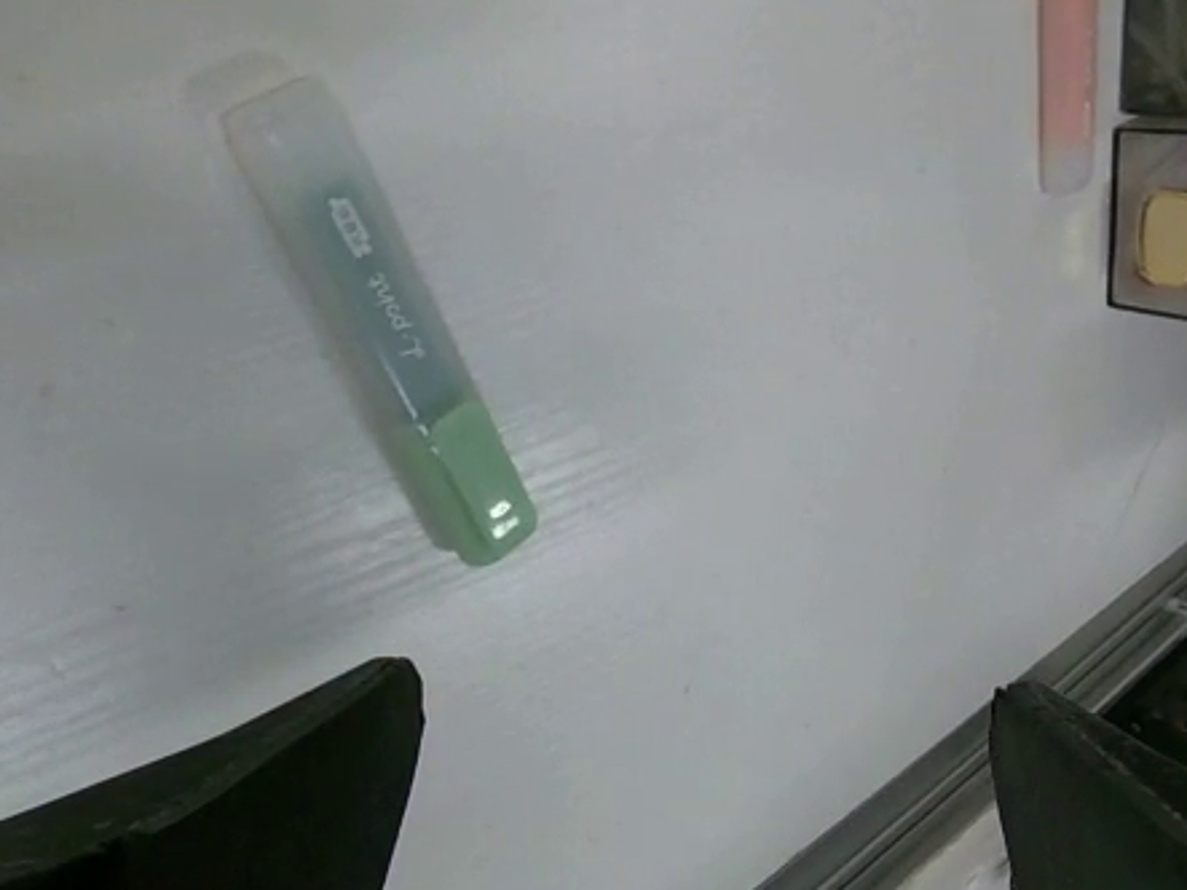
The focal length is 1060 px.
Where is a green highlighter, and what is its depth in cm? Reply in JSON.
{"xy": [298, 154], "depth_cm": 21.6}
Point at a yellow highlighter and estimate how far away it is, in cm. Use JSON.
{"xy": [1067, 154], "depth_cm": 40.0}
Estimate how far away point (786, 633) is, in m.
0.385
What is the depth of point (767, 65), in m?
0.299
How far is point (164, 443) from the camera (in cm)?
21.8
